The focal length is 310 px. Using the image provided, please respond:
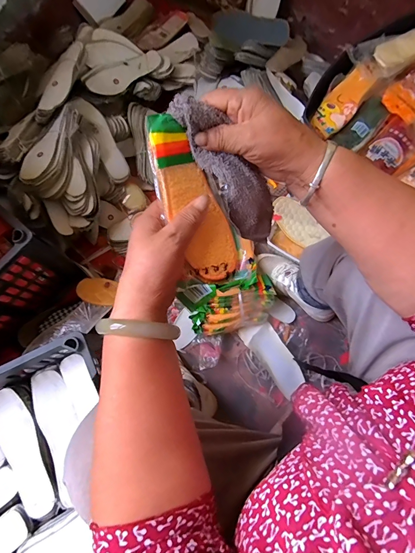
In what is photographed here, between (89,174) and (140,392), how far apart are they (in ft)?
2.21

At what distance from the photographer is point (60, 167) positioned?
0.71 m

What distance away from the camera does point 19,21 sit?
92.1 cm

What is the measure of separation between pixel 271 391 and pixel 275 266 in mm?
311

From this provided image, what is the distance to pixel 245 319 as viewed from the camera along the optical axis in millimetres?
744

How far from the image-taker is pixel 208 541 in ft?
0.79

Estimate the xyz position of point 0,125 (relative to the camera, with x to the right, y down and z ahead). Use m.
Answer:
(-0.540, -0.393, 0.813)

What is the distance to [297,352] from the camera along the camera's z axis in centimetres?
78.6

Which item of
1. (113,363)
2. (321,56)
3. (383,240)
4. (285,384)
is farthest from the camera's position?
(321,56)

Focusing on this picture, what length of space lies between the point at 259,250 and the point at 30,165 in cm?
58.8

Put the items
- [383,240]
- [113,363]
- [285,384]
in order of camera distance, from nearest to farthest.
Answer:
[113,363] < [383,240] < [285,384]

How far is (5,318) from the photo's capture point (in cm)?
71.5

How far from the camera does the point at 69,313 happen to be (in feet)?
2.59

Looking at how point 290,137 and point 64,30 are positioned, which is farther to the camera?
point 64,30

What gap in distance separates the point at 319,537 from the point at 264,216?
0.28m

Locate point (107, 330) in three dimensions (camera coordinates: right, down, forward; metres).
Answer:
(-0.087, 0.046, 0.269)

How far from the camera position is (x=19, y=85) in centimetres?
86.7

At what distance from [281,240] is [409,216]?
537mm

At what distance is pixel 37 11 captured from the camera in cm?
95.6

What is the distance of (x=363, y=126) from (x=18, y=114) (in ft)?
2.80

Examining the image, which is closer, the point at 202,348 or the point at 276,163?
the point at 276,163

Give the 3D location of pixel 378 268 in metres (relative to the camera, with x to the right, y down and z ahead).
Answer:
(0.169, -0.008, 0.308)

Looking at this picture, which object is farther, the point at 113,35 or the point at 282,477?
the point at 113,35
